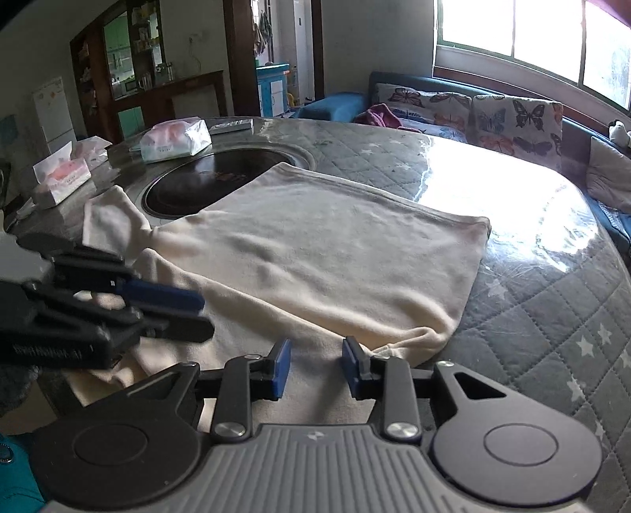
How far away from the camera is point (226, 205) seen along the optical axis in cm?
32.5

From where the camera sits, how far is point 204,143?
1.658ft

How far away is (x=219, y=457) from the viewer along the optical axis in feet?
0.146

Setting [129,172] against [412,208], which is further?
[129,172]

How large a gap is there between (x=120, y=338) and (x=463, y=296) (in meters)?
0.222

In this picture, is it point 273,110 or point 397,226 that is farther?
point 273,110

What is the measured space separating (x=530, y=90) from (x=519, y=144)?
94.6 centimetres

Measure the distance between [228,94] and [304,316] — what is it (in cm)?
267.5

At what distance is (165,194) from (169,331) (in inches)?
12.37

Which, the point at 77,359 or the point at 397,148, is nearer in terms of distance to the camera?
the point at 77,359

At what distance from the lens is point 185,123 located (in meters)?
0.457

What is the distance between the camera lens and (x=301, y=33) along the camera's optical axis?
326.3 cm

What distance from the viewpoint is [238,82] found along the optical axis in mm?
2085

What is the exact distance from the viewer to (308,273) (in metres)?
0.231

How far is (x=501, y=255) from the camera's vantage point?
24.8cm

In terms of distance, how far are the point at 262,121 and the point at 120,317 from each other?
666mm

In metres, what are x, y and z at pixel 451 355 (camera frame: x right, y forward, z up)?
(0.092, 0.177, -0.055)

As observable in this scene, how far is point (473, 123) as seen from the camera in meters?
1.403

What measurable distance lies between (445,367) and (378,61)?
214.2 cm

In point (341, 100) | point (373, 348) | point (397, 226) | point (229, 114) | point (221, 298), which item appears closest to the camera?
point (373, 348)

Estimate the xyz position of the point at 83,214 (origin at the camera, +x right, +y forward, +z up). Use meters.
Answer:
(-0.383, 0.367, 0.100)

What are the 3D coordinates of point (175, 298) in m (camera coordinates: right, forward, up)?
(-0.091, 0.176, -0.015)

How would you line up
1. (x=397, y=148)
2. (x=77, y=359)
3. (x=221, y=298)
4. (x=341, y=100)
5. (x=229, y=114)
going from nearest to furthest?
1. (x=77, y=359)
2. (x=221, y=298)
3. (x=397, y=148)
4. (x=341, y=100)
5. (x=229, y=114)
